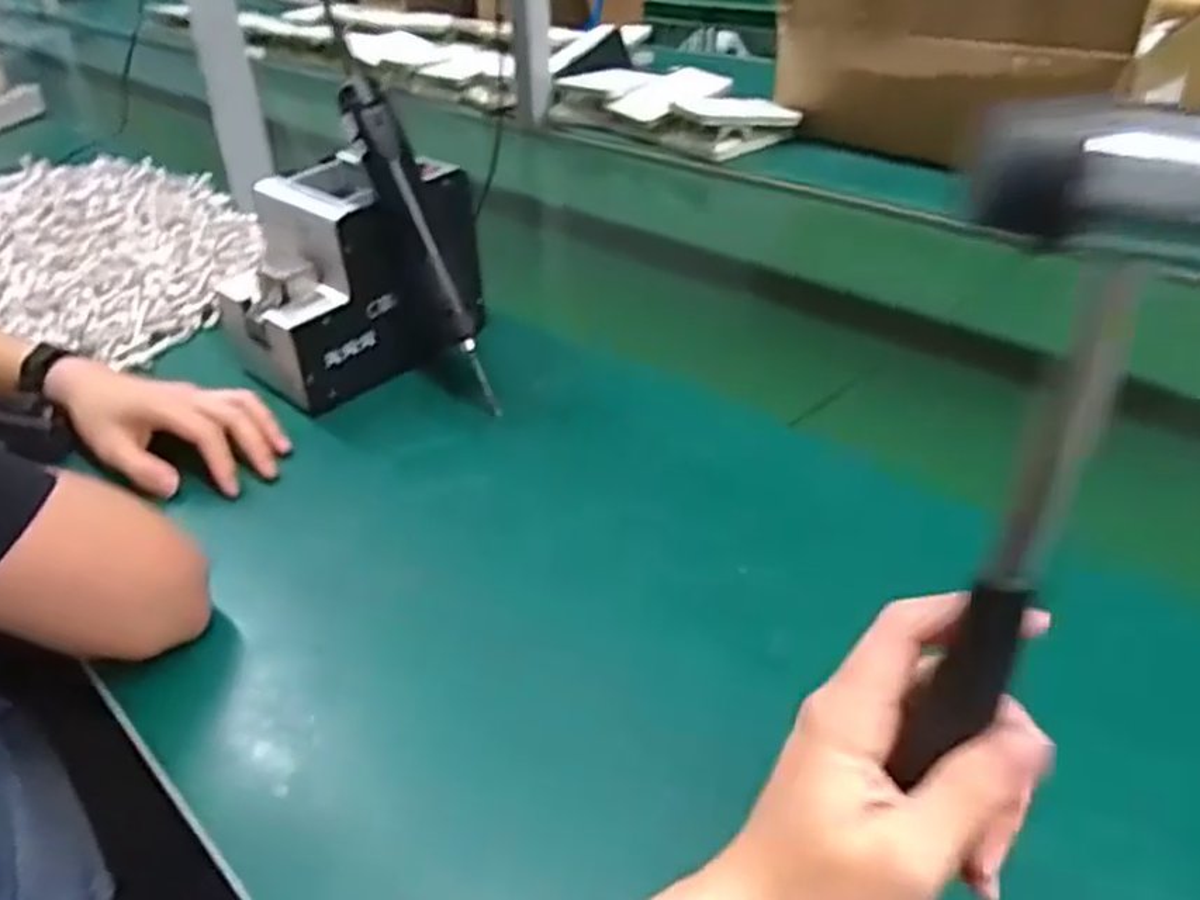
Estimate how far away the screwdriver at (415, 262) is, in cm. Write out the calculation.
Edges: (361, 74), (490, 412)
Real size across the view ≈ 26.9 cm
Apparent size = sqrt((490 - 361)^2 + (412 - 74)^2) = 362 px
Focal length ≈ 940 px
Distance = focal length * real size / apparent size = 940 * 26.9 / 362 = 69.9 cm
